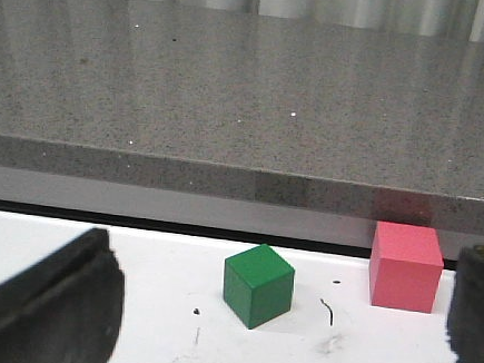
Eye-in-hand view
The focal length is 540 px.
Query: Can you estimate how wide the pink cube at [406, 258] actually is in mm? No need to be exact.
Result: 71
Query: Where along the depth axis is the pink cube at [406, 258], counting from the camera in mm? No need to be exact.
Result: 516
